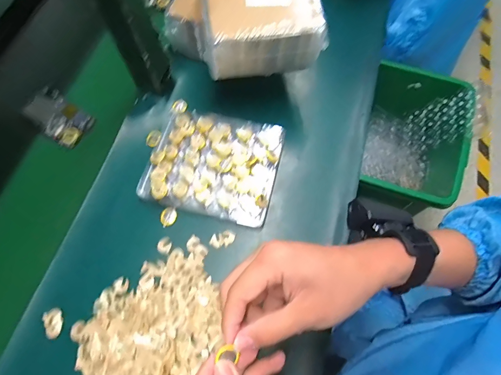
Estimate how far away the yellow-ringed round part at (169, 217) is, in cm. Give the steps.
Edge pixels: (168, 207), (168, 226)
Actual span ~ 2.6 cm
Apparent span = 226 - 207 = 19 px
Focal length ~ 330 px
Distance = focal length * actual span / apparent span = 330 * 2.6 / 19 = 45.2 cm
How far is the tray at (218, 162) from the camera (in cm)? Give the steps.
Edge pixels: (153, 149), (275, 181)
Actual span ~ 17.7 cm
Apparent span = sqrt((275 - 153)**2 + (181 - 149)**2) = 126 px
Distance = focal length * actual span / apparent span = 330 * 17.7 / 126 = 46.4 cm
